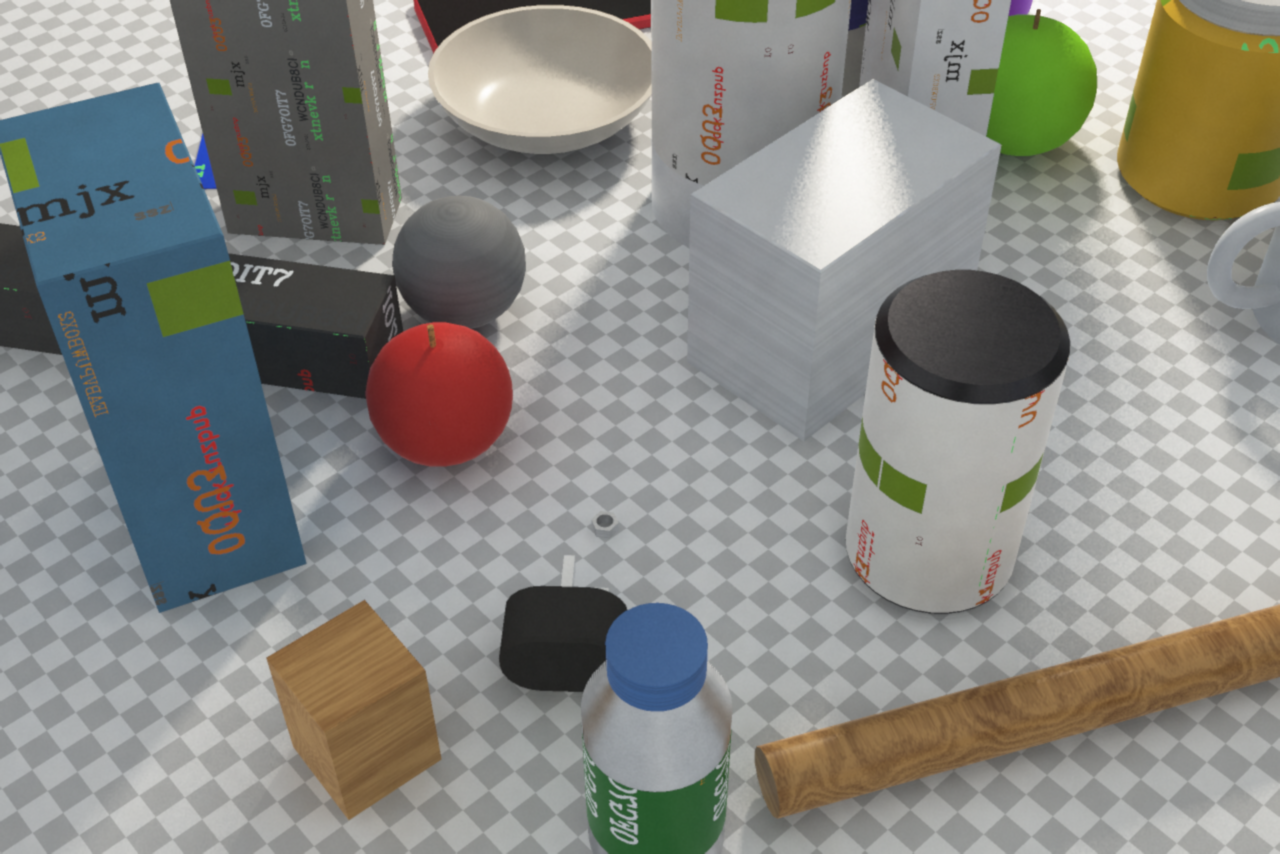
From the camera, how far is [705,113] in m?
0.693

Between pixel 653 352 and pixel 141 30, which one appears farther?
pixel 141 30

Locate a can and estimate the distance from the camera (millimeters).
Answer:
(952,437), 527 millimeters

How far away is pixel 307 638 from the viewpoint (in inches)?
20.75

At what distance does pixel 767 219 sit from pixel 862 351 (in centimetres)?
7.8

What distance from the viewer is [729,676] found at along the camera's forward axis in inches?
22.90

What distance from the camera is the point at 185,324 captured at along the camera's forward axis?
516 mm

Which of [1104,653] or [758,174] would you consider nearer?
[1104,653]

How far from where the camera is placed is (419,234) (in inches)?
26.63

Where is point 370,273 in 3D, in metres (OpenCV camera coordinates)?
(-0.117, -0.067, 0.683)

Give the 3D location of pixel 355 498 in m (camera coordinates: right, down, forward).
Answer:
(-0.116, 0.029, 0.644)

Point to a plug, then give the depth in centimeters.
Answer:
(557, 633), 55.5 centimeters

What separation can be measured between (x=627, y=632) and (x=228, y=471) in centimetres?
18.4

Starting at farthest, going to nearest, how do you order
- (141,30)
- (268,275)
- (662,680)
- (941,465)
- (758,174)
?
1. (141,30)
2. (268,275)
3. (758,174)
4. (941,465)
5. (662,680)

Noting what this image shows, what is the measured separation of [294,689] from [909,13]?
399 mm

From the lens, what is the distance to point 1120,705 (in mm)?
549

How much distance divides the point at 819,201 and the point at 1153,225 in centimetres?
22.5

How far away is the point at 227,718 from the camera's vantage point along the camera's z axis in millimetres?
570

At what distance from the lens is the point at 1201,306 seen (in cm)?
72.1
